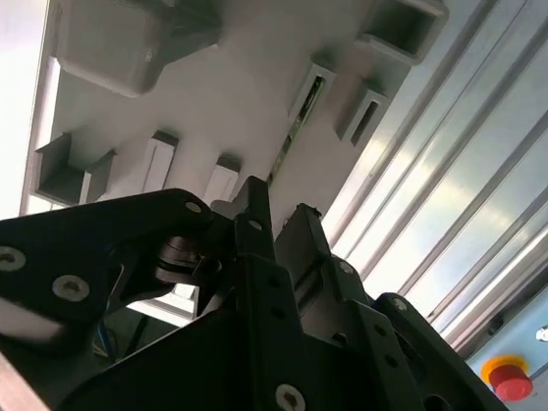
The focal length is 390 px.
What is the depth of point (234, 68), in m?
0.24
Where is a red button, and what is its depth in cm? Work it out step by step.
Location: (512, 385)
Edges: (502, 365), (520, 399)
Span in the image = √((520 − 502)² + (399 − 365)²) = 38 px
Actual span ≈ 2.9 cm
Depth = focal length × actual span ÷ span in the image = 390 × 2.9 ÷ 38 = 29.8 cm
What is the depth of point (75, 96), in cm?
26.1
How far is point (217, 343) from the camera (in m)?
0.08
